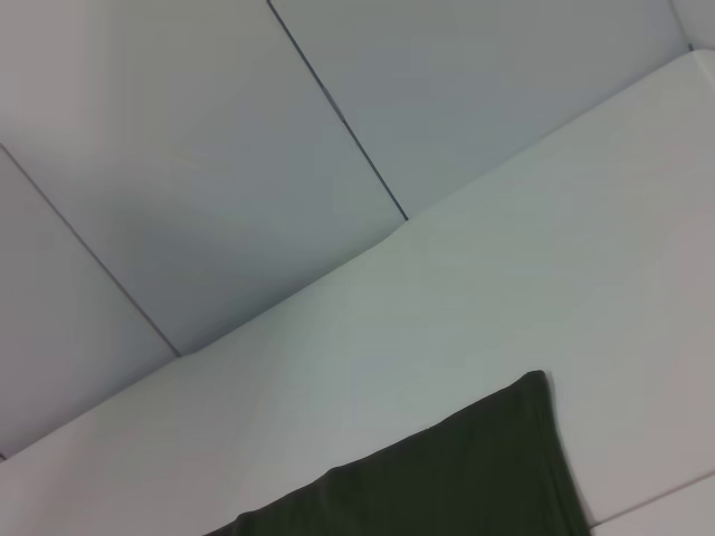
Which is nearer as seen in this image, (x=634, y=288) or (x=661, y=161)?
(x=634, y=288)

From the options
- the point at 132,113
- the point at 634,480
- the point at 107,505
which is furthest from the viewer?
the point at 132,113

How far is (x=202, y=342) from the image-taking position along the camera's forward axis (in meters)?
0.96

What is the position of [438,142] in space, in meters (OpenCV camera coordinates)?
(0.092, -0.157, 0.831)

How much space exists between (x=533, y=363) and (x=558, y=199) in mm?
256

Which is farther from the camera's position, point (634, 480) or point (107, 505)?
point (107, 505)

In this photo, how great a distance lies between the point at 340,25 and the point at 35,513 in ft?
2.19

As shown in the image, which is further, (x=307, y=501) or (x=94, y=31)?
(x=94, y=31)

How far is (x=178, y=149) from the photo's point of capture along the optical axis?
33.35 inches

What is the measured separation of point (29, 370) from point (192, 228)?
1.165ft

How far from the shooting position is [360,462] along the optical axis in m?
0.49

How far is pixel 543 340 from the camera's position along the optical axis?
0.48 meters

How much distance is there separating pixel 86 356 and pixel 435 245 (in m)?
0.55

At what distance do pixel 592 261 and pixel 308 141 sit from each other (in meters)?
0.42

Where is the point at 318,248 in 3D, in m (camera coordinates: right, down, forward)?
(-0.059, -0.029, 0.891)

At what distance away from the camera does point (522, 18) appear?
765mm

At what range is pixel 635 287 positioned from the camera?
0.47m

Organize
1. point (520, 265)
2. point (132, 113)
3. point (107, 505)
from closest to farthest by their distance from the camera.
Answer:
point (520, 265)
point (107, 505)
point (132, 113)

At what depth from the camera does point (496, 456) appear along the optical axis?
40.8 cm

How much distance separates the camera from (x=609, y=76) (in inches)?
31.05

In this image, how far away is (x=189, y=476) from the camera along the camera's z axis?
0.64 metres

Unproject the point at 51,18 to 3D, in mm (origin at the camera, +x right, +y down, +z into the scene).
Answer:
(-362, -292, 793)

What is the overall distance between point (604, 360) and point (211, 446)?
40.1 centimetres
